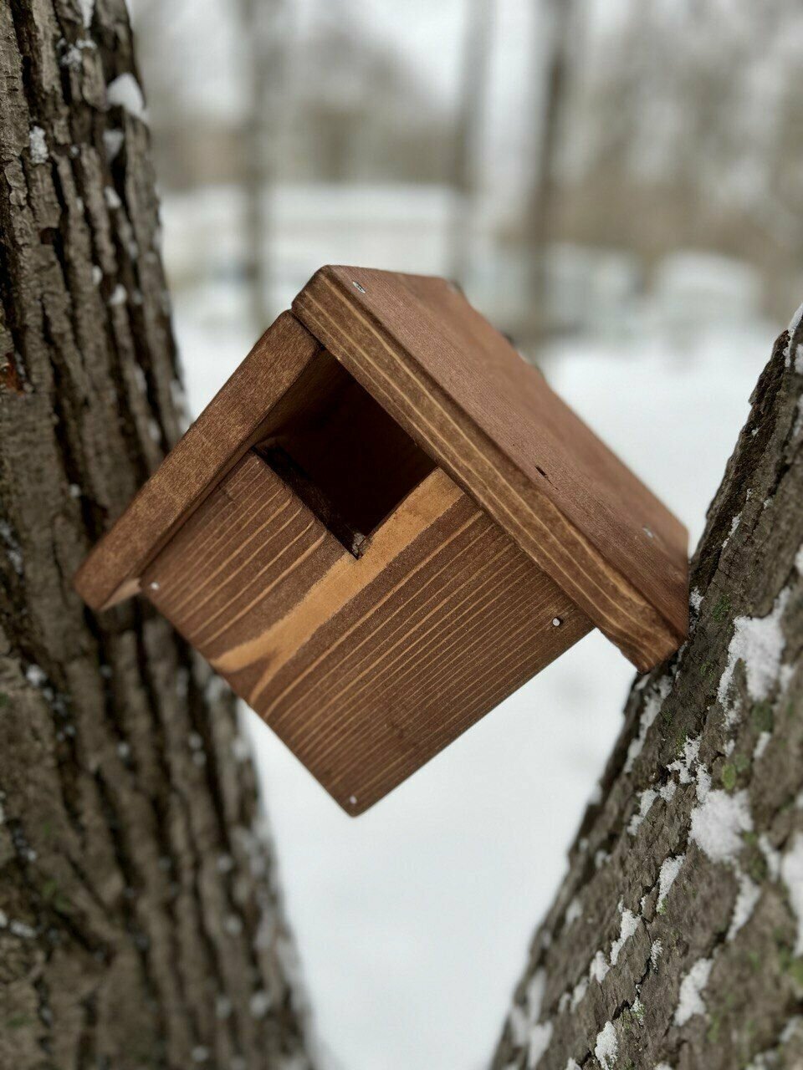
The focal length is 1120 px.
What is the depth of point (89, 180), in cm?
54.3
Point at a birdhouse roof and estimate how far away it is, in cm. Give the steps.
Location: (457, 434)
Edges: (222, 390), (680, 523)
Apparent size = sqrt((680 - 222)^2 + (523 - 390)^2) = 477 px
Actual size ≈ 19.2 cm
Distance = focal length * actual size / apparent size = 1120 * 19.2 / 477 = 45.1 cm
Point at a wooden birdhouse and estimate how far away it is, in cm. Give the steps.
Location: (393, 528)
Edges: (119, 520), (684, 546)
Apparent size = sqrt((684 - 119)^2 + (546 - 520)^2) = 566 px
Actual size ≈ 24.8 cm
Distance = focal length * actual size / apparent size = 1120 * 24.8 / 566 = 49.1 cm
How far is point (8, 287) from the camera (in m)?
0.523
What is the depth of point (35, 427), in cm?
54.6
